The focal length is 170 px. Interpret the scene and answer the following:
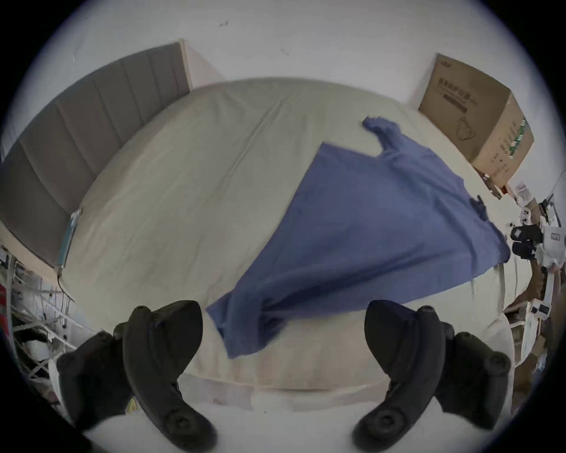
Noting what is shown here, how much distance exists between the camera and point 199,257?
0.19 metres

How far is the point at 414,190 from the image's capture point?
0.25 m

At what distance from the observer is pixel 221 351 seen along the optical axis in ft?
0.46

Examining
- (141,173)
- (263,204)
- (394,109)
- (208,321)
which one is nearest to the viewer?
(208,321)

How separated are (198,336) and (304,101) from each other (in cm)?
63.5

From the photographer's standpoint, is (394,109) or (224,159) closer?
(224,159)

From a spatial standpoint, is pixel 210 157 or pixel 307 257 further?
pixel 210 157

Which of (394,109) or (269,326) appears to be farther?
(394,109)

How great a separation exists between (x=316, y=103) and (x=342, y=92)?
0.978ft

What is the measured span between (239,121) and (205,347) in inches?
18.34

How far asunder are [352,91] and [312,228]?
84.5 cm

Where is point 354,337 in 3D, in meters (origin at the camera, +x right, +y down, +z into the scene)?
(0.078, 0.121, 0.148)

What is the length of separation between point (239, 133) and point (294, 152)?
14.7 centimetres

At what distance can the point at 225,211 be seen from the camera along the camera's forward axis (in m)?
0.22

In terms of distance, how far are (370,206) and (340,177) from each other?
0.226 feet

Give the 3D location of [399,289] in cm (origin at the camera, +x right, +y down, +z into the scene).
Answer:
(14.6, 7.8, 17.0)

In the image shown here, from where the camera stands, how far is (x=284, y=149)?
0.30 m

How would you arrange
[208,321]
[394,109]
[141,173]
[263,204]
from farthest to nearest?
1. [394,109]
2. [141,173]
3. [263,204]
4. [208,321]

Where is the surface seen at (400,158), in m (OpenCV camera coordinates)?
(0.261, -0.155, 0.296)

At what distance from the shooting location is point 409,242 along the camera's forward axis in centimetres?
20.2

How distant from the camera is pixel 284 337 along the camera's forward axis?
15.1 cm

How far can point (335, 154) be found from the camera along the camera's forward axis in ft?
0.96

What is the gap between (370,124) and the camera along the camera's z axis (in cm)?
36.8
